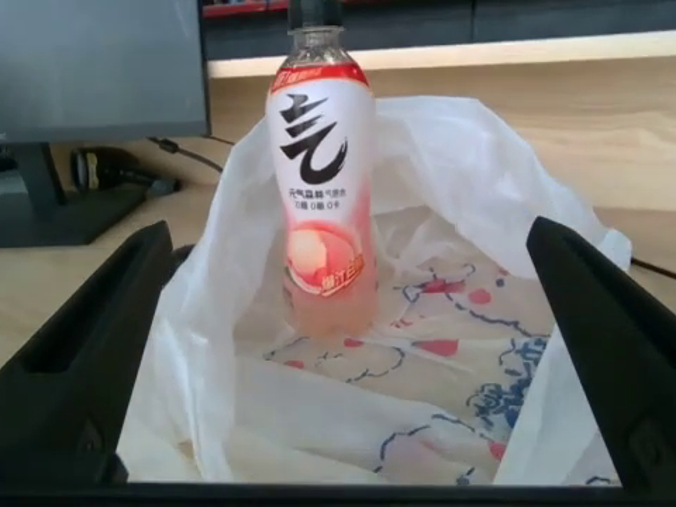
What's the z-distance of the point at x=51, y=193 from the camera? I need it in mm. ~600 millimetres
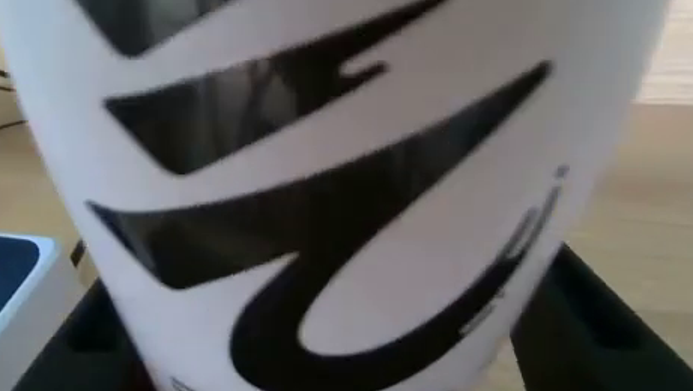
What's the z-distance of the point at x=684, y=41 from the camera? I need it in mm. ~355 millimetres
